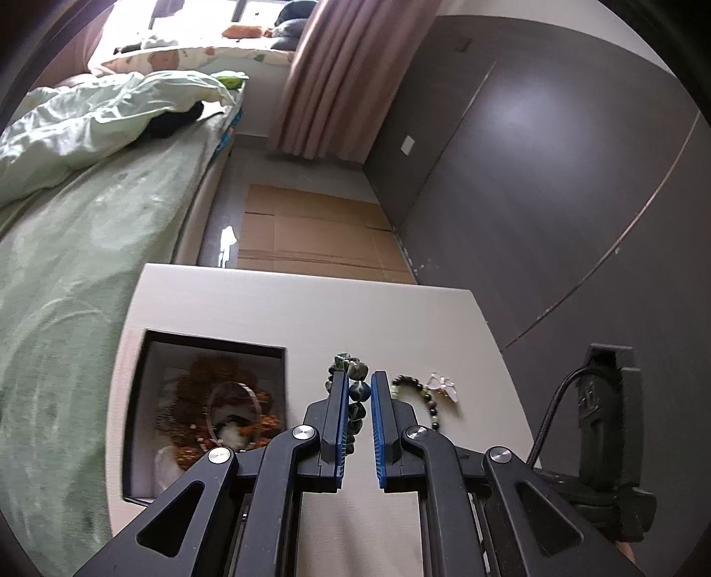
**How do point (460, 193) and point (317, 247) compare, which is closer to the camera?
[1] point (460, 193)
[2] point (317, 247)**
1

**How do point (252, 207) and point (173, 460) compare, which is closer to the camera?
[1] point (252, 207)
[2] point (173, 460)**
2

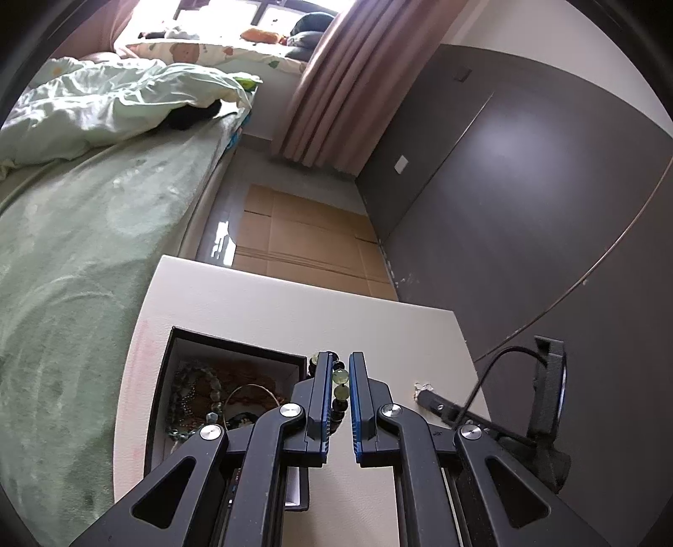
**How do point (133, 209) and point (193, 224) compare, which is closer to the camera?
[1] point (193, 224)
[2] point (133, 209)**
2

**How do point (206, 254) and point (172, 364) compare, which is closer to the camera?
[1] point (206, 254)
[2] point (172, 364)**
2

